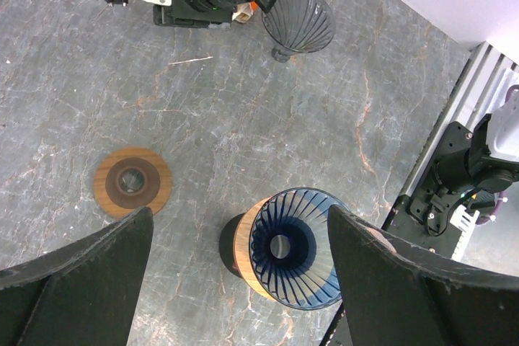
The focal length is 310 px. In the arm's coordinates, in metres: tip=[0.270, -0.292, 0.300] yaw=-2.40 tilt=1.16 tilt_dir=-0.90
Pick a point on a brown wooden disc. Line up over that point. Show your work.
Brown wooden disc: pixel (132, 179)
Spot straight below the gripper: (206, 243)
Gap right in the image ≈ -0.099 m
Gap up in the image ≈ 0.081 m
Image right, in the arm's axes = (cos(yaw), sin(yaw)) = (cos(-2.40), sin(-2.40)) = (-0.737, -0.675)
Image up, in the arm's axes = (-sin(yaw), cos(yaw)) = (0.675, -0.737)
Move = gap right · image right + gap up · image up = -0.099 · (-0.737, -0.675) + 0.081 · (0.675, -0.737) = (0.128, 0.007) m
Goal = tip + move = (0.270, -0.292) + (0.128, 0.007) = (0.398, -0.285) m
Distance to move = √(0.128² + 0.007²) = 0.128 m
Lined up before the move (within 0.02 m)? 0.128 ≥ 0.02, so no
